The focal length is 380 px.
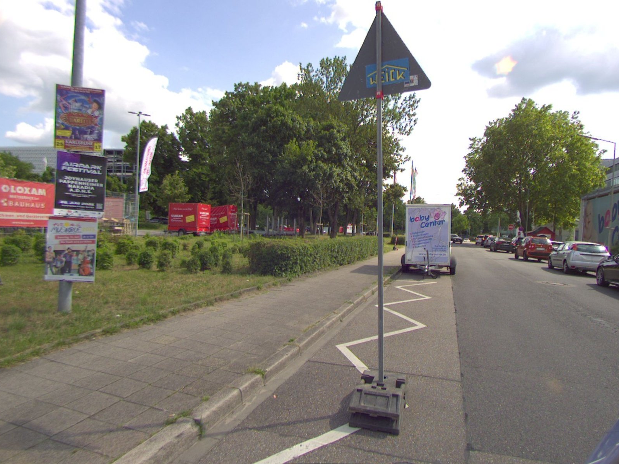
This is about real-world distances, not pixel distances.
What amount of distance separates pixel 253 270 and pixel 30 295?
5.09m

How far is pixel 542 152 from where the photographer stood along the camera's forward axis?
165 feet

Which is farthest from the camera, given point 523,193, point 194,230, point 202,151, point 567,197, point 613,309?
point 202,151

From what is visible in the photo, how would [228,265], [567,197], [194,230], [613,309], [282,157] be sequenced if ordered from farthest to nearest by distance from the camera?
[567,197] → [282,157] → [194,230] → [228,265] → [613,309]

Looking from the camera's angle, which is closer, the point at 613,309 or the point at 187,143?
the point at 613,309

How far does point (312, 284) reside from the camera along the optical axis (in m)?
9.55

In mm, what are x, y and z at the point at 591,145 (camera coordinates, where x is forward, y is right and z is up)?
(52503, 39776, 11668)

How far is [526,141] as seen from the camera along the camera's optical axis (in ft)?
173

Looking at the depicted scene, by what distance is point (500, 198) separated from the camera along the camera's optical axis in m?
57.3

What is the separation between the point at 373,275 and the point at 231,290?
5862 mm

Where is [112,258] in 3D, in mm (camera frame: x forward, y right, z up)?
(11600, -5810, -754)

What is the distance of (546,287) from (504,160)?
5020cm

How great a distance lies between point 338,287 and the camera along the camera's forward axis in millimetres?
9266

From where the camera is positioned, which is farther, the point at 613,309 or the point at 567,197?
the point at 567,197

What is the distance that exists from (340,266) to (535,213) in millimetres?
60275

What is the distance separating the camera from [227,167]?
52954 mm

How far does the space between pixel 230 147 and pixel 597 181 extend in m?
52.3

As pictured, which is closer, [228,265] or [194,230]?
[228,265]

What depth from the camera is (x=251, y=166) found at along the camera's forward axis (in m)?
32.4

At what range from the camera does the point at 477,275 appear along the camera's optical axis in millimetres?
13580

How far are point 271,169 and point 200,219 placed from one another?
7.92 meters

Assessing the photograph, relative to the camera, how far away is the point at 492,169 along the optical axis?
53.3m

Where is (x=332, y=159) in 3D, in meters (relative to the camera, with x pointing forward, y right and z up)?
(33.15, 1.96, 6.06)
